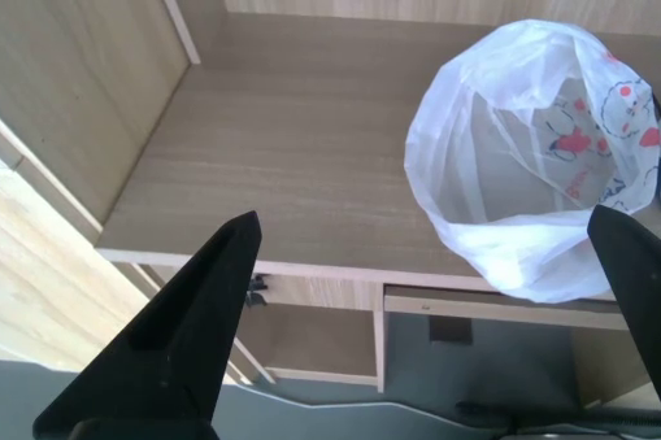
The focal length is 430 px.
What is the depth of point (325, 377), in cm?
104.0
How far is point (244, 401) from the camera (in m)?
1.070
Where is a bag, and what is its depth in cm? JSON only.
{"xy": [534, 136], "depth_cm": 55.5}
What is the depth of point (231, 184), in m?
0.507
